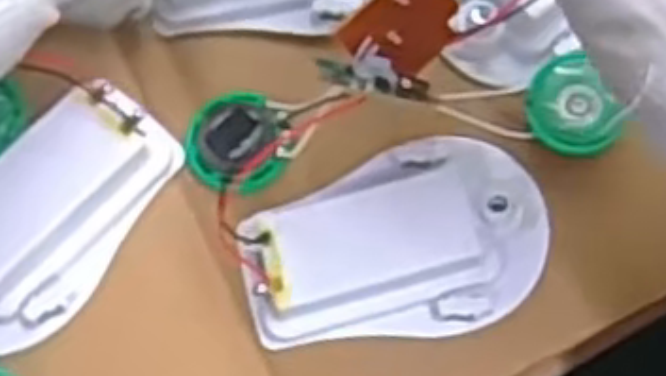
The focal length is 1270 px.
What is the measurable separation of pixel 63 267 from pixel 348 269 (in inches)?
2.98

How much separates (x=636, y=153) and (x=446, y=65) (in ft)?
0.194

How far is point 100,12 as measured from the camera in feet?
1.128

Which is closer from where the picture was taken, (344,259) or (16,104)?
(344,259)

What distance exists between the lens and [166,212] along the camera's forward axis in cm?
35.2

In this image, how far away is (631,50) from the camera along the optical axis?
0.231 meters

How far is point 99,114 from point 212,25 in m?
0.042

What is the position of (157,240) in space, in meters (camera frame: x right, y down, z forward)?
(-0.047, 0.014, 0.349)

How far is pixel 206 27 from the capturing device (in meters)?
0.365

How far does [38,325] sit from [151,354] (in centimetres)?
3.0

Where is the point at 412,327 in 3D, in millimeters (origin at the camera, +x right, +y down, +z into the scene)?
(21, 36, 334)

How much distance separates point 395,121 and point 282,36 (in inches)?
1.66

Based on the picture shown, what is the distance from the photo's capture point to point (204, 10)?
0.361 m

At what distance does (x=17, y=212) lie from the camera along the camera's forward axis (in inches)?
13.49

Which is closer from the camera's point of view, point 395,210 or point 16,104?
point 395,210

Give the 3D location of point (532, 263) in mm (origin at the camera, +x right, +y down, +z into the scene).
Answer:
(53, 20, 336)

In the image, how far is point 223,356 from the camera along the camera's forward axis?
338 millimetres

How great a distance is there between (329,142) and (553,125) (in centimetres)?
6.2

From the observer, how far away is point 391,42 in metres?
0.339

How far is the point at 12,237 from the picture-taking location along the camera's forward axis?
1.118 ft
